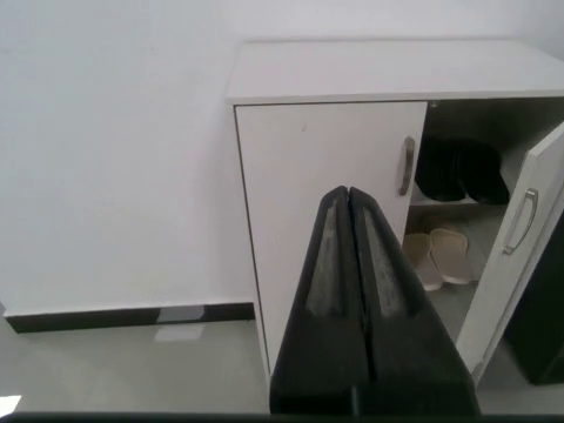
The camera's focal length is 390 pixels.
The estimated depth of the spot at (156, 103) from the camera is 0.688 m.
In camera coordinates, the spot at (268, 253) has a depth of 0.576 m.
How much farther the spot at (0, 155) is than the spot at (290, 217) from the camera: 0.206 m.
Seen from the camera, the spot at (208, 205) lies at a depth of 0.817 m.
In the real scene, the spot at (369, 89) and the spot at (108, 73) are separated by 0.448 m, point to point.
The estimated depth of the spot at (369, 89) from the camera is 0.441 m.
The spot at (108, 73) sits 0.657 m from the camera.
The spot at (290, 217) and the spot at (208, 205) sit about 0.325 m from each other.
